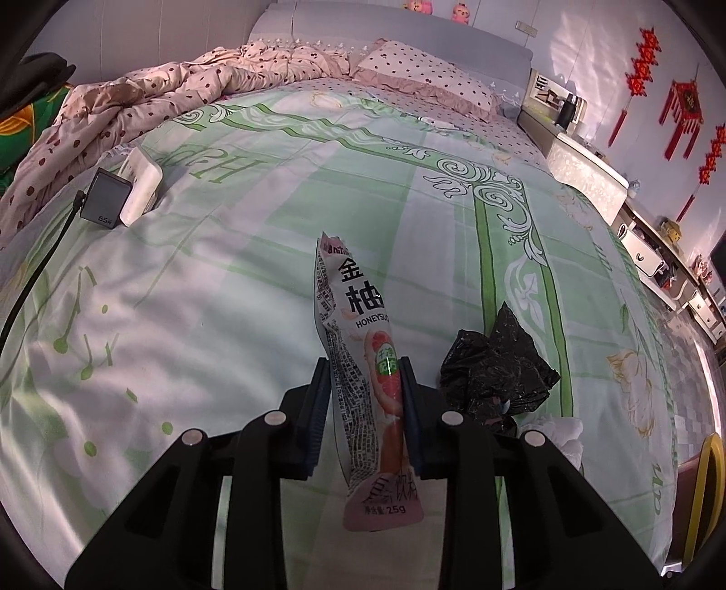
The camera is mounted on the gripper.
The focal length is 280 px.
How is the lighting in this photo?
The room is lit well enough to see clearly, with some brighter patches of light on the wall and bed.
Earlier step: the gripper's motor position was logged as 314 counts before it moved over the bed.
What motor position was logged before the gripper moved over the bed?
314 counts
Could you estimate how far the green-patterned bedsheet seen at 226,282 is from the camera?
20.2 centimeters.
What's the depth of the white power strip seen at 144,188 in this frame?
23.2 centimeters.
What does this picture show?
A black two-fingered gripper is over a bed, with a long printed packet between its fingers and a crumpled black plastic bag nearby.
